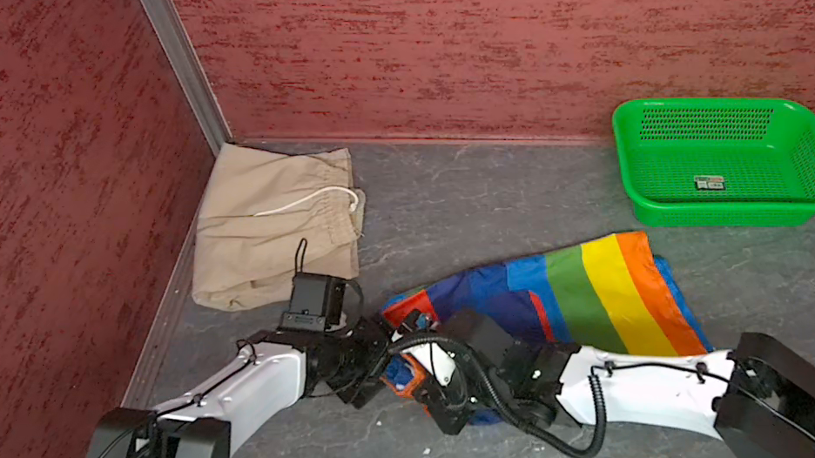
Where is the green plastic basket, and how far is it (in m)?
(763, 164), 1.212 m
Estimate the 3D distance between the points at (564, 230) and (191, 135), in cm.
71.2
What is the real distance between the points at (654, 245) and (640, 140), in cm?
25.5
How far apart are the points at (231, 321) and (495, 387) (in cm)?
52.0
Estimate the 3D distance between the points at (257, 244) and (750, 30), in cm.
89.9
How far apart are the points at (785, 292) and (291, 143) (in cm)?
94.0
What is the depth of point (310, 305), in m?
0.74
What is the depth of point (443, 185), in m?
1.18
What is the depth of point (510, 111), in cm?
121.5
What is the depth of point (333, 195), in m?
1.10
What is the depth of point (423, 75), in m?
1.15
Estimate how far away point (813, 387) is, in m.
0.51
